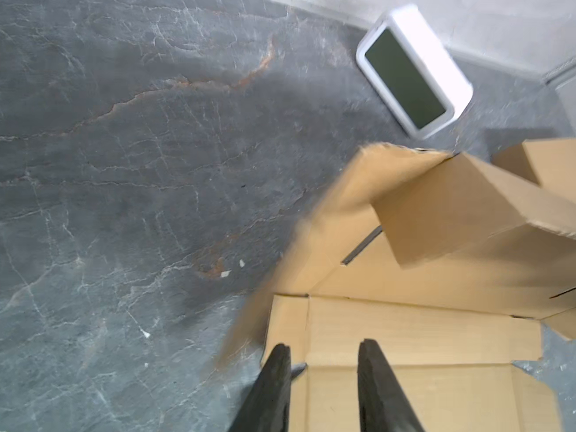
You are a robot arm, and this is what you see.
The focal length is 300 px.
the white casing at <424, 48> estimated length: 13.2 cm
the white casing at <424, 48> depth value: 31.9 cm
